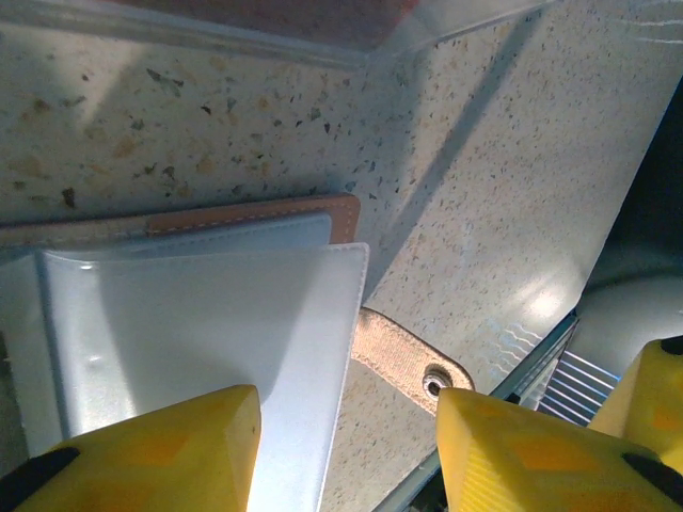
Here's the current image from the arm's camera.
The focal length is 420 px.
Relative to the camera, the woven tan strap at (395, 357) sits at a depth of 13.9 centimetres.
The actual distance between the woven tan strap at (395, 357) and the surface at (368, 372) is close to 4.6 centimetres.
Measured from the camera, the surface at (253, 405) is 8.8 centimetres away.
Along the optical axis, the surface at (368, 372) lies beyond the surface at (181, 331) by 9.5 centimetres.
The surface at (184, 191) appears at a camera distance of 8.4 centimetres.
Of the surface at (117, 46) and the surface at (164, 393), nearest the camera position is the surface at (117, 46).
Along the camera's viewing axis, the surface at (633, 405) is 8.4 centimetres out.
